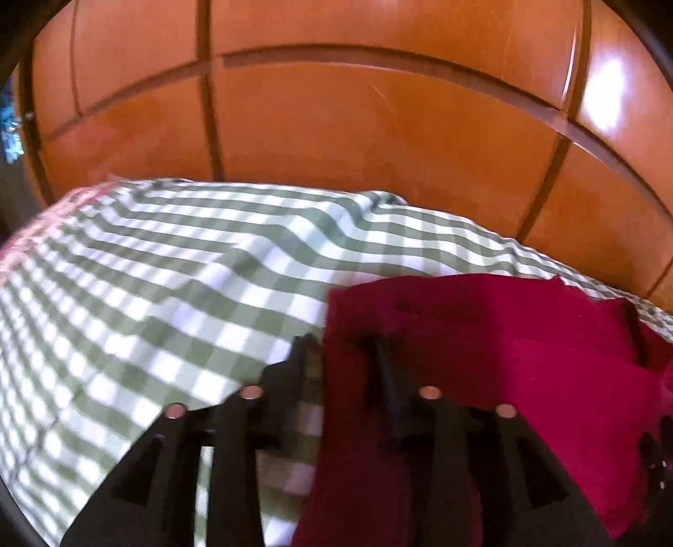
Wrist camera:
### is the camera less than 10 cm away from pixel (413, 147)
No.

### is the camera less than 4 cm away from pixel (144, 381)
No.

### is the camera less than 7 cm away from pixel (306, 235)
No.

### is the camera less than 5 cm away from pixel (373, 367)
No.

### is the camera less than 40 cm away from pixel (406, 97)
Yes.

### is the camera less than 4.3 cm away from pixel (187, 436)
No.

